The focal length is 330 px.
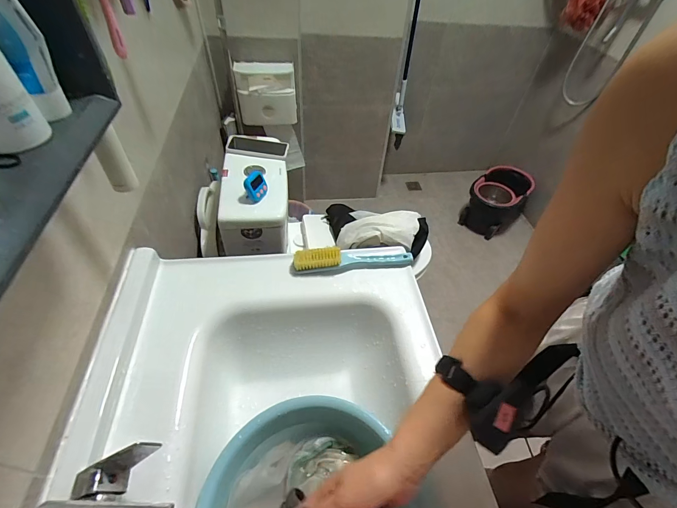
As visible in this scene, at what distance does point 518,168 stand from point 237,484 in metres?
2.09

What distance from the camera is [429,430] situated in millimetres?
329

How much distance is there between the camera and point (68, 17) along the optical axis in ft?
0.90

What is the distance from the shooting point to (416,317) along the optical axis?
1.886ft

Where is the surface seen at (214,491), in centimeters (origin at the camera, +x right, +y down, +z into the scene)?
(-16.4, 31.5, 43.1)

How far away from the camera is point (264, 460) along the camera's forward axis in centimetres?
49.3

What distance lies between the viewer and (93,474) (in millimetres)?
336

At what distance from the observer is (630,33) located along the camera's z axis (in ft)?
4.68

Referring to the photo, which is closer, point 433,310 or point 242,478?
point 242,478

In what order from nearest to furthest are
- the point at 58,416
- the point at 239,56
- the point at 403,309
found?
1. the point at 58,416
2. the point at 403,309
3. the point at 239,56

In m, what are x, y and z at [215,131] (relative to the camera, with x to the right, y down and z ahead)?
(-0.465, -0.466, 1.265)

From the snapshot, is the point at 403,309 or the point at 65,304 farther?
the point at 403,309

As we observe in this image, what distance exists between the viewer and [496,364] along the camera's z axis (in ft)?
1.18

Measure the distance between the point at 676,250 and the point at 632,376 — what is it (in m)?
0.11

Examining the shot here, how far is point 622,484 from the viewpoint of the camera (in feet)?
1.20

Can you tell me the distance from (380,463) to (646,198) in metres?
0.32

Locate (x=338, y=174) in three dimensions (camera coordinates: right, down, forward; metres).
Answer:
(0.003, -0.463, 1.918)

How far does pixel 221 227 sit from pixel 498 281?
1469mm

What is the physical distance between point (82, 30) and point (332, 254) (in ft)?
1.39

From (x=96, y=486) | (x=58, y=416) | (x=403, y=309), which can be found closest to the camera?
(x=96, y=486)

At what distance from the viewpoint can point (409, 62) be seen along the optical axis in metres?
2.12

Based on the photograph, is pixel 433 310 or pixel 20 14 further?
pixel 433 310

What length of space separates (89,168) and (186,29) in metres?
0.70
